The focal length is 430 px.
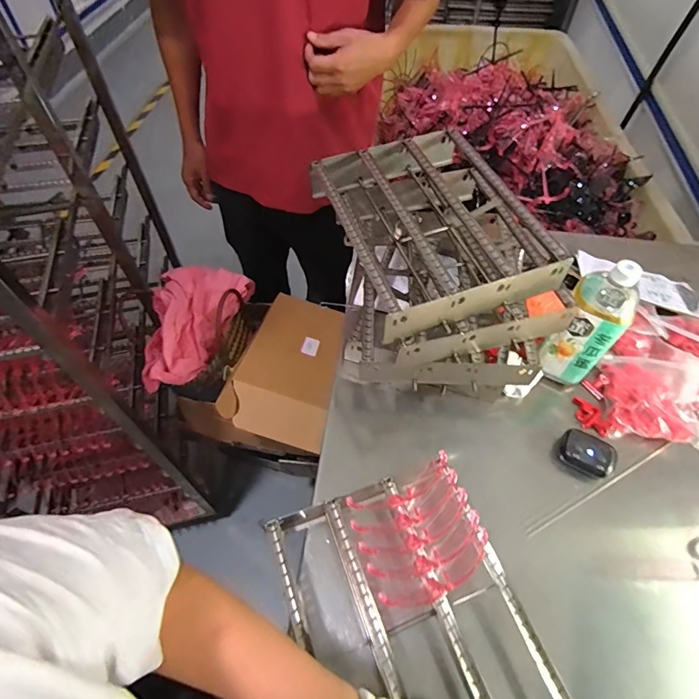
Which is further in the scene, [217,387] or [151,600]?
[217,387]

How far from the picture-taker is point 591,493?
1.943ft

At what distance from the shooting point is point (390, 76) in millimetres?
1567

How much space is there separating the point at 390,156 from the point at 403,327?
1.082 feet

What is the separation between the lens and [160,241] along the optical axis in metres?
1.35

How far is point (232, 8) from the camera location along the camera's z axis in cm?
69.7

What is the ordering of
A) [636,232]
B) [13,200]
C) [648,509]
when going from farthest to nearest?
[636,232], [13,200], [648,509]

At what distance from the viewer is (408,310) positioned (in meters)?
0.49

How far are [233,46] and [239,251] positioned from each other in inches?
21.01

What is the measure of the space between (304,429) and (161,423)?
0.46 m

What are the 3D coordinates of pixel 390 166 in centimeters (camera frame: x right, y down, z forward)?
(6.6, -29.7, 69.3)

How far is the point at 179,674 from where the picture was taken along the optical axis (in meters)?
0.36

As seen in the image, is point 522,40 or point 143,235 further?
point 522,40

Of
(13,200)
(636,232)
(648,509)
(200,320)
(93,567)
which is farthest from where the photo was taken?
(636,232)

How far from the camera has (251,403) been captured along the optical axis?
0.81m

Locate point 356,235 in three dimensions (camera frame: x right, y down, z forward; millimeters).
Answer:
(9, -148, 555)

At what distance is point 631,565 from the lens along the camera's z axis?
646mm

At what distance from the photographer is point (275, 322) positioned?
994mm

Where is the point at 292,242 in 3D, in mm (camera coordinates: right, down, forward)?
(-163, -304, 1218)

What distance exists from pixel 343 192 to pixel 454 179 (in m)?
0.19

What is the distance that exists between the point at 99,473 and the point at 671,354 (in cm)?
114.9

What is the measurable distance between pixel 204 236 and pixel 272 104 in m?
1.19
